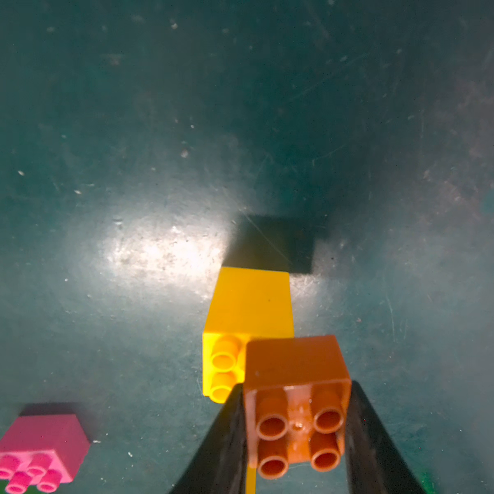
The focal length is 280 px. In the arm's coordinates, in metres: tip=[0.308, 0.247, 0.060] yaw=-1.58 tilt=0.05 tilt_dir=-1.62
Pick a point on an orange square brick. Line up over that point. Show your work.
Orange square brick: at (297, 381)
Going straight down, the gripper lands at: (288, 401)
Gap right in the picture ≈ 0.002 m
Gap up in the picture ≈ 0.026 m
Picture right, in the arm's axes = (cos(yaw), sin(yaw)) = (cos(-1.58), sin(-1.58)) = (-0.009, -1.000)
Picture up, in the arm's axes = (-sin(yaw), cos(yaw)) = (1.000, -0.009)
Move = gap right · picture right + gap up · picture up = 0.002 · (-0.009, -1.000) + 0.026 · (1.000, -0.009) = (0.026, -0.002) m
Goal = tip + move = (0.308, 0.247) + (0.026, -0.002) = (0.334, 0.245) m
Length of the move = √(0.026² + (-0.002)²) = 0.026 m
Lined up before moving (within 0.02 m)? 0.026 ≥ 0.02, so no
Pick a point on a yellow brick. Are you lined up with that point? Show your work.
Yellow brick: at (251, 301)
Going straight down, the gripper lands at: (288, 401)
Gap right in the picture ≈ -0.014 m
Gap up in the picture ≈ 0.020 m
Picture right, in the arm's axes = (cos(yaw), sin(yaw)) = (cos(-1.58), sin(-1.58)) = (-0.009, -1.000)
Picture up, in the arm's axes = (-sin(yaw), cos(yaw)) = (1.000, -0.009)
Move = gap right · picture right + gap up · picture up = -0.014 · (-0.009, -1.000) + 0.020 · (1.000, -0.009) = (0.020, 0.014) m
Goal = tip + move = (0.308, 0.247) + (0.020, 0.014) = (0.328, 0.261) m
Length of the move = √(0.020² + 0.014²) = 0.024 m
Lined up (within 0.02 m)? 0.024 ≥ 0.02, so no
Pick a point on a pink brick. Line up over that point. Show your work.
Pink brick: at (40, 453)
Going straight down, the gripper lands at: (288, 401)
Gap right in the picture ≈ -0.132 m
Gap up in the picture ≈ -0.074 m
Picture right, in the arm's axes = (cos(yaw), sin(yaw)) = (cos(-1.58), sin(-1.58)) = (-0.009, -1.000)
Picture up, in the arm's axes = (-sin(yaw), cos(yaw)) = (1.000, -0.009)
Move = gap right · picture right + gap up · picture up = -0.132 · (-0.009, -1.000) + (-0.074) · (1.000, -0.009) = (-0.073, 0.133) m
Goal = tip + move = (0.308, 0.247) + (-0.073, 0.133) = (0.235, 0.380) m
Length of the move = √((-0.073)² + 0.133²) = 0.152 m
Lined up before moving (within 0.02 m)? 0.152 ≥ 0.02, so no
